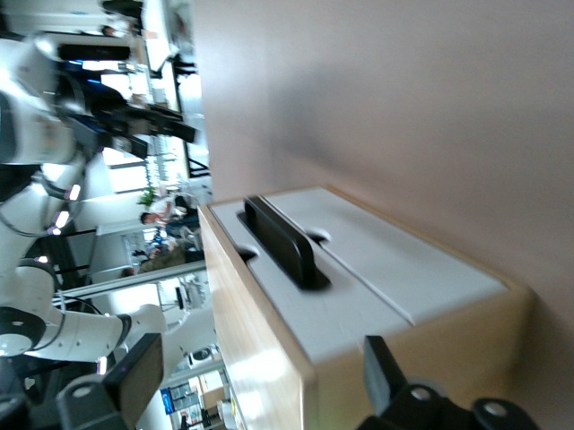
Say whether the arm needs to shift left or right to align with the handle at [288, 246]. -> Right
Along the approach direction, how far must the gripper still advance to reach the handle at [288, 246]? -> Approximately 5.7 in
